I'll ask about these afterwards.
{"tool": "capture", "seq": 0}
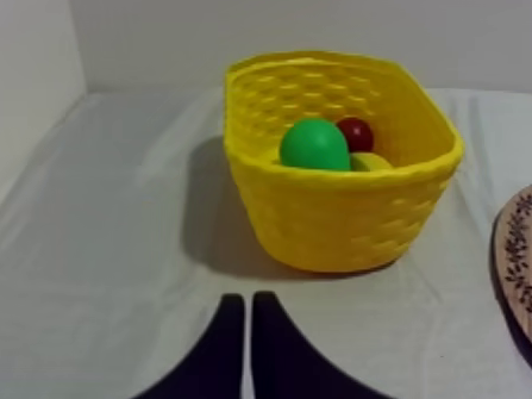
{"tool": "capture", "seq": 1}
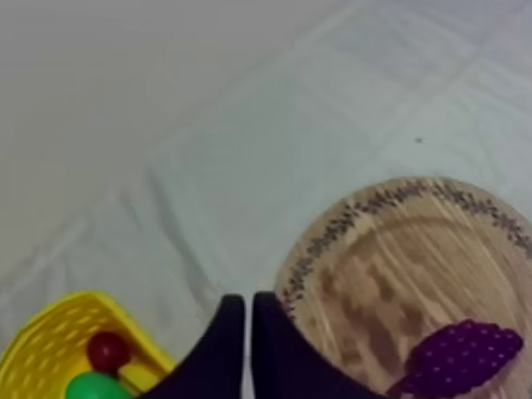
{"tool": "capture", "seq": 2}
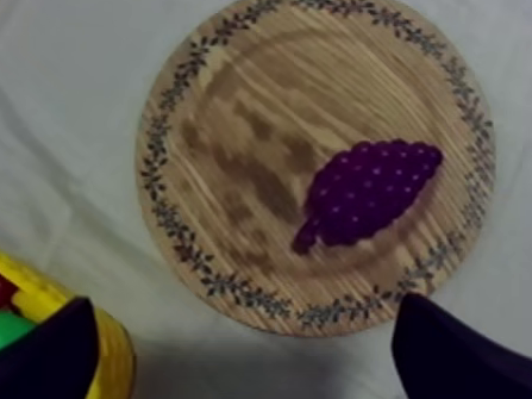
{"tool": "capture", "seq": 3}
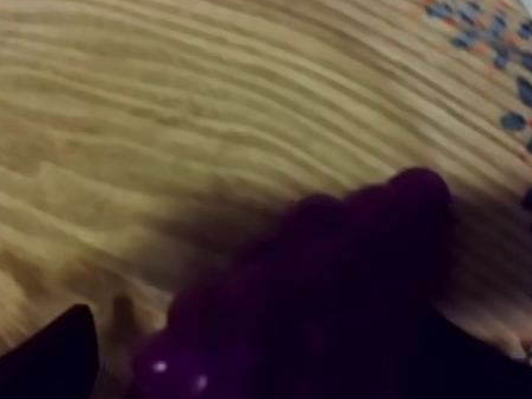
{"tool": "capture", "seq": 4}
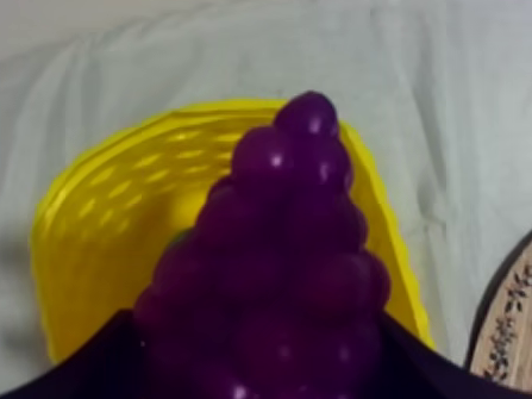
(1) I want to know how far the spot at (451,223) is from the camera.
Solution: Approximately 35.0 cm.
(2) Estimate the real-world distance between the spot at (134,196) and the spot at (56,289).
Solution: Approximately 8.1 cm.
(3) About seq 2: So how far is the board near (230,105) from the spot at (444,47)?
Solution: Approximately 21.4 cm.
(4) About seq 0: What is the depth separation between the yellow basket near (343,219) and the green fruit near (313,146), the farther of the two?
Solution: Approximately 9.4 cm.
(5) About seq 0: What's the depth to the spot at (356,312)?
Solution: Approximately 34.1 cm.
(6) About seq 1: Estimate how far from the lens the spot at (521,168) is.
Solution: Approximately 51.7 cm.
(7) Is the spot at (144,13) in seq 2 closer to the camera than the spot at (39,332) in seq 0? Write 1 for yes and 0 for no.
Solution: 0
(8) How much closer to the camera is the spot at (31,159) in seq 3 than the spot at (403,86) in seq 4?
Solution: 21.8 cm.
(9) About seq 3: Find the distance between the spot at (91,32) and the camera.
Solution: Approximately 14.7 cm.
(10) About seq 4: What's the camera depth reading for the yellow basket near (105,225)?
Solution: Approximately 27.9 cm.
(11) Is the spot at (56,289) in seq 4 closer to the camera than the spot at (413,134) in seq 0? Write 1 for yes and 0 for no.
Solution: 1
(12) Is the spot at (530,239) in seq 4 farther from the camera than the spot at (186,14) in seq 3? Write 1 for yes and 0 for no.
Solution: 1
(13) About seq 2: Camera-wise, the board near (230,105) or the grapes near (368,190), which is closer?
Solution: The grapes.
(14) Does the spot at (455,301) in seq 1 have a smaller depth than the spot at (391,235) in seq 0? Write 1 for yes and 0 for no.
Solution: 0
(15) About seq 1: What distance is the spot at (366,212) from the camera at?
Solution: Approximately 53.8 cm.
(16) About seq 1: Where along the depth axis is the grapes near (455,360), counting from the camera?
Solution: Approximately 39.5 cm.
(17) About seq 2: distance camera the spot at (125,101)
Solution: Approximately 45.5 cm.
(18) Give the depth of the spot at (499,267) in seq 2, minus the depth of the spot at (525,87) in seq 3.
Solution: 24.3 cm.
